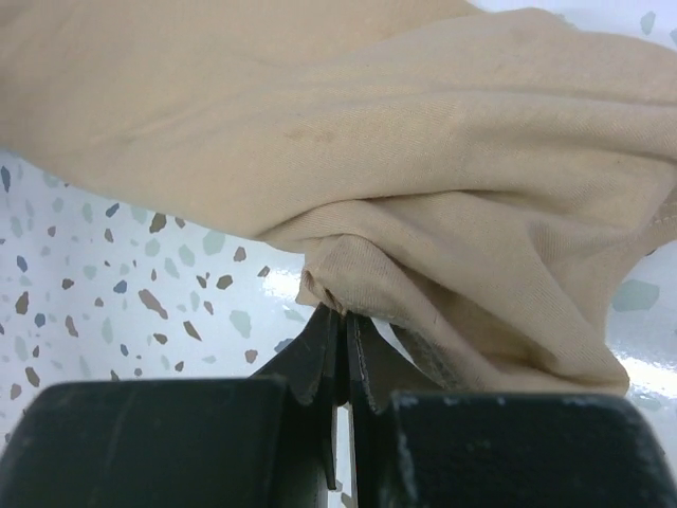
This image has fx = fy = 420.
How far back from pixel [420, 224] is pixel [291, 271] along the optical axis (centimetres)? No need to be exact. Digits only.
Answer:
8
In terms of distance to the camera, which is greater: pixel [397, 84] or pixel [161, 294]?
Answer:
pixel [161, 294]
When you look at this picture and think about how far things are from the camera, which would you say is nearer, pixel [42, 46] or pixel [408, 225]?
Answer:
pixel [408, 225]
